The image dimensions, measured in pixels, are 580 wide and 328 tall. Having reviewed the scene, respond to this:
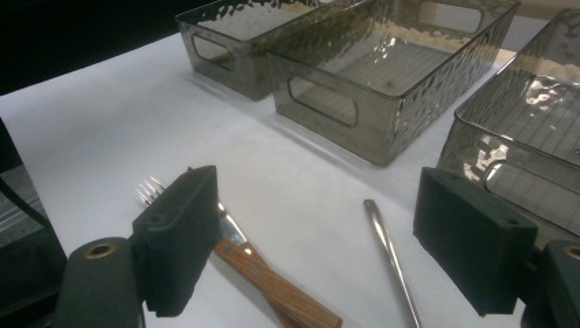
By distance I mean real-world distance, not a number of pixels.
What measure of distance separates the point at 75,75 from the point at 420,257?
0.54 metres

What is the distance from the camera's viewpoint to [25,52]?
0.67m

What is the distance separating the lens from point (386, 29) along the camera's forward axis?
453mm

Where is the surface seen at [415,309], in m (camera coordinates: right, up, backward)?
(0.078, -0.091, -0.185)

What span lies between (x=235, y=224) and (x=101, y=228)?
116mm

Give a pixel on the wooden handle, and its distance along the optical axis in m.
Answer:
(274, 280), 0.185 m

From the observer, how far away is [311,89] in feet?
1.23

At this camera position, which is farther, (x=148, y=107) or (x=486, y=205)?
(x=148, y=107)

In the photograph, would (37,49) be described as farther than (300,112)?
Yes

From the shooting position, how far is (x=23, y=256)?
271 mm

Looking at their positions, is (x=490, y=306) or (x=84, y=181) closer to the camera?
(x=490, y=306)

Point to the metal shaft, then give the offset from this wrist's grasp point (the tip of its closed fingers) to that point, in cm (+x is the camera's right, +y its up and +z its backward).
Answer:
(390, 260), offset (6.3, -6.2, -9.8)

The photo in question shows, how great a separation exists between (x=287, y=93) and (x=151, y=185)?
0.535 ft

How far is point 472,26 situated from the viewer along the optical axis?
0.38m

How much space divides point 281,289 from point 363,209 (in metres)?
0.10

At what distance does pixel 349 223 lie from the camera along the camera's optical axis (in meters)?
0.23

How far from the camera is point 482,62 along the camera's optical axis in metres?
0.34

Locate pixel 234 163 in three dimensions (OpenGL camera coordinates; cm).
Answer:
(-5.4, 0.1, -29.5)

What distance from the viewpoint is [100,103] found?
397mm
